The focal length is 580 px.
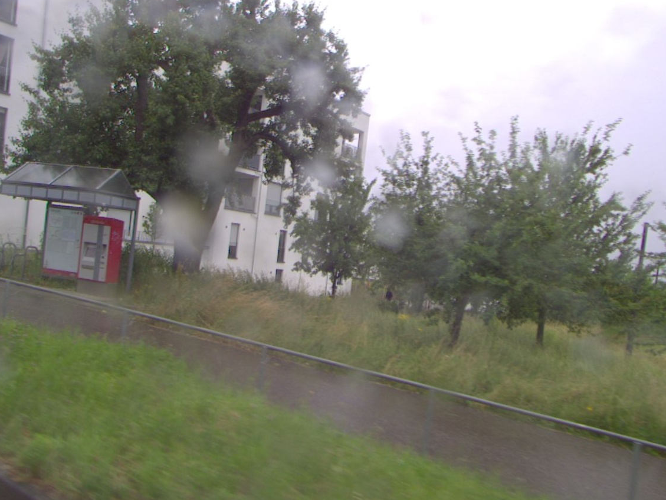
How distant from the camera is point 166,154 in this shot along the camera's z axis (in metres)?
14.9

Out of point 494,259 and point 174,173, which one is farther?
point 174,173

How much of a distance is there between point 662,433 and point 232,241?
3357 centimetres

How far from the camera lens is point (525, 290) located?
44.3 feet

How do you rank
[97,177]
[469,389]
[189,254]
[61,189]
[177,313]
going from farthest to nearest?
[189,254] > [97,177] > [61,189] > [177,313] > [469,389]

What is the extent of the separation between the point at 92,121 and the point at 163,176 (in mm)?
2157

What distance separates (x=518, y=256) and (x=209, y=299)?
274 inches

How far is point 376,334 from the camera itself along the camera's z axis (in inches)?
597

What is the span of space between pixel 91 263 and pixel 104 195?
1964mm

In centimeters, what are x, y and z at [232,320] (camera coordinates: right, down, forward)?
(-213, 145, 1227)

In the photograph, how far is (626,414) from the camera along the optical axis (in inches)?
395

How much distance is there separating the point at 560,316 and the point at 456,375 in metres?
13.8

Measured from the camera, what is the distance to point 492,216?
49.8 ft

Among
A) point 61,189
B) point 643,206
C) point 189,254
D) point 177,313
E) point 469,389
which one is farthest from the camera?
point 643,206

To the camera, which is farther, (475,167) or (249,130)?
(249,130)

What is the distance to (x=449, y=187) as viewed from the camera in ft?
54.1

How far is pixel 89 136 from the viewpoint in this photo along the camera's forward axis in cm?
1448

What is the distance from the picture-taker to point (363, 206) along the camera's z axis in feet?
82.6

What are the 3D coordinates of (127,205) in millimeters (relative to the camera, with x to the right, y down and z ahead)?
(-5093, -1045, 14375)

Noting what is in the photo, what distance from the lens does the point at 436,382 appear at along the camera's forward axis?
1045cm

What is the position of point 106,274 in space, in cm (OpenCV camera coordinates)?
(-559, 60, 1429)

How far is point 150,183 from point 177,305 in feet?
11.2

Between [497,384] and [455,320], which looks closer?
[497,384]
